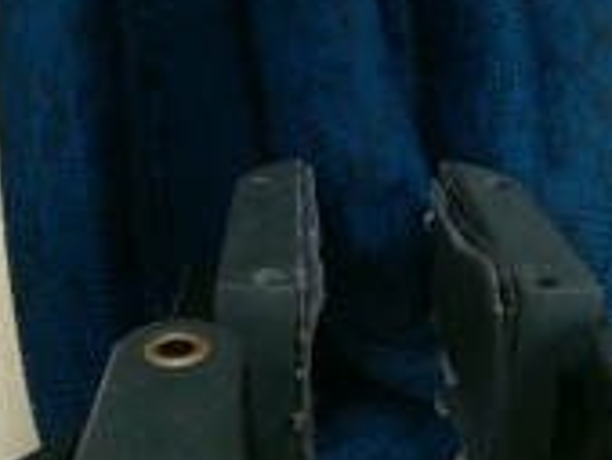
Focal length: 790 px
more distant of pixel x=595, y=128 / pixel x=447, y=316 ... Pixel x=595, y=128.
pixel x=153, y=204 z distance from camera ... 14.1 cm.
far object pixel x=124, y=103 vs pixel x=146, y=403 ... Pixel x=124, y=103.
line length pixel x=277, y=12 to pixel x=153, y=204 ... 4.5 cm.
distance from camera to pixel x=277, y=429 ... 7.8 cm.
